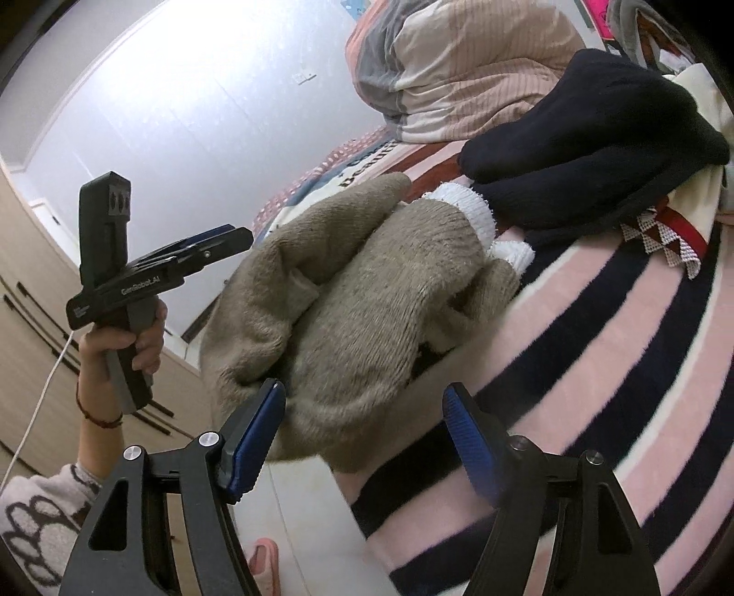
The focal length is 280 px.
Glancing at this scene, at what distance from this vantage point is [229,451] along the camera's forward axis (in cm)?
6.9

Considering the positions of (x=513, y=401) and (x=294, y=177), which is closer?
(x=513, y=401)

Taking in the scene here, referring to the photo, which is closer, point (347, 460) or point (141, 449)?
point (141, 449)

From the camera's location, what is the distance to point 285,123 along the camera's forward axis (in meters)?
1.653

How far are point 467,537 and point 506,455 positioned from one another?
9.4 cm

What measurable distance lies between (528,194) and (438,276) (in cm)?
15.9

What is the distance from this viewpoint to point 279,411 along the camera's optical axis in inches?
4.08

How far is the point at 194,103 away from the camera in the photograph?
1.320 m

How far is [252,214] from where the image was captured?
6.167 ft

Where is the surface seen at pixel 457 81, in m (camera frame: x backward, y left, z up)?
(-0.396, -0.195, 0.459)

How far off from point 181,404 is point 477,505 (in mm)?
1103

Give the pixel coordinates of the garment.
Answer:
(358, 298)

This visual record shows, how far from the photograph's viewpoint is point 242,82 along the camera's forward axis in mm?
1383

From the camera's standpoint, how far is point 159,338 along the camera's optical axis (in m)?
0.201

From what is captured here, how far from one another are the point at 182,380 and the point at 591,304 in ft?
4.116

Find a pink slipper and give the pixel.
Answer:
[264,564]

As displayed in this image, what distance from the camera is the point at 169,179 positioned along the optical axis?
1508 mm

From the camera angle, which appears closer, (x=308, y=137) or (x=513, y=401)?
(x=513, y=401)

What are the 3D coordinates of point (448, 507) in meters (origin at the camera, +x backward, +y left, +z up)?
(-0.125, -0.050, -0.110)
